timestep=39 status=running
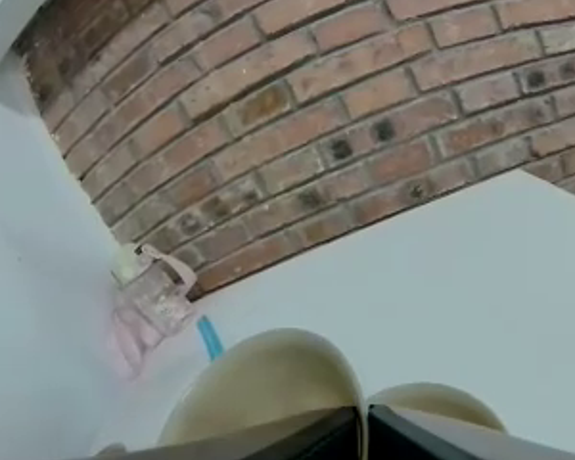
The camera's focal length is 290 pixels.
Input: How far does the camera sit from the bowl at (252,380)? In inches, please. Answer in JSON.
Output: {"result_in": 5.8}
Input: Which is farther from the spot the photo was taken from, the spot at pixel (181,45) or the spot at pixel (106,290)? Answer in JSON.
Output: {"result": "spot at pixel (106,290)"}
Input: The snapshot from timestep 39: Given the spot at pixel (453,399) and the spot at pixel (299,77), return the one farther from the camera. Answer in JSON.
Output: {"result": "spot at pixel (299,77)"}
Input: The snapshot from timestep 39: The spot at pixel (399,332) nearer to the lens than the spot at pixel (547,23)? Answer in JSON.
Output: {"result": true}
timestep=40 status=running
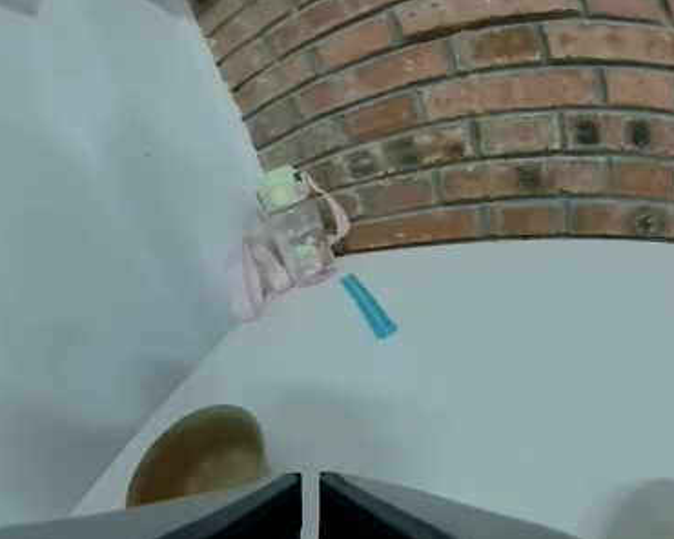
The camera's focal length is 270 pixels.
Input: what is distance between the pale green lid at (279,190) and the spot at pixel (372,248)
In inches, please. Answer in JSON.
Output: {"result_in": 7.9}
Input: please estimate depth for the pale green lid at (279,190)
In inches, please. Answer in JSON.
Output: {"result_in": 15.4}
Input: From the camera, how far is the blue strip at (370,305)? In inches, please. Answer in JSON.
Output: {"result_in": 13.2}
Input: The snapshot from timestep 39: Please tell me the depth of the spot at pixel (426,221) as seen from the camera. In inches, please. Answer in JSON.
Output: {"result_in": 16.9}
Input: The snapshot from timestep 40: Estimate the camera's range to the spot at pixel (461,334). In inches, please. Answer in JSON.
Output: {"result_in": 9.8}
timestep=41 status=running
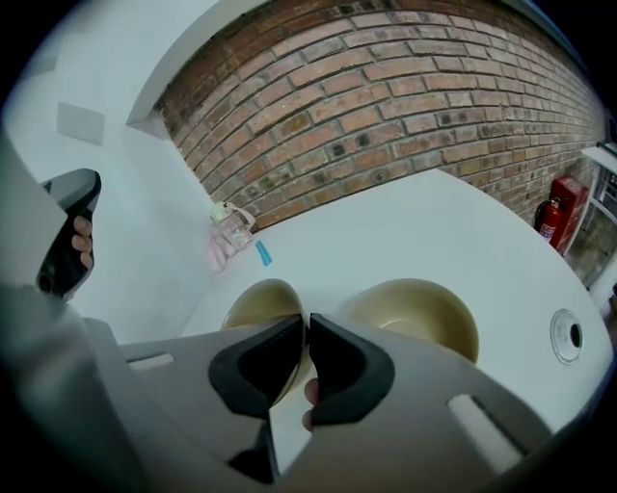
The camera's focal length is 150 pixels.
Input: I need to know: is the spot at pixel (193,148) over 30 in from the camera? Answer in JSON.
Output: {"result": false}
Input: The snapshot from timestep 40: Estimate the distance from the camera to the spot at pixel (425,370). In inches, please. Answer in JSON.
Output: {"result_in": 8.7}
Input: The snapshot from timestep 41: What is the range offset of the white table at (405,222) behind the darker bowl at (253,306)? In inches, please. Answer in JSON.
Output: {"result_in": 4.4}
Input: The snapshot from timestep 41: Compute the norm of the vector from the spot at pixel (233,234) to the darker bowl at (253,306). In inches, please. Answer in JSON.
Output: {"result_in": 15.6}
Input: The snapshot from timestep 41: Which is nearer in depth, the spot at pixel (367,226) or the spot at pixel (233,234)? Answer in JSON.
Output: {"result": "spot at pixel (367,226)"}
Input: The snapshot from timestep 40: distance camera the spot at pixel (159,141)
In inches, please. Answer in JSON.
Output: {"result_in": 14.3}
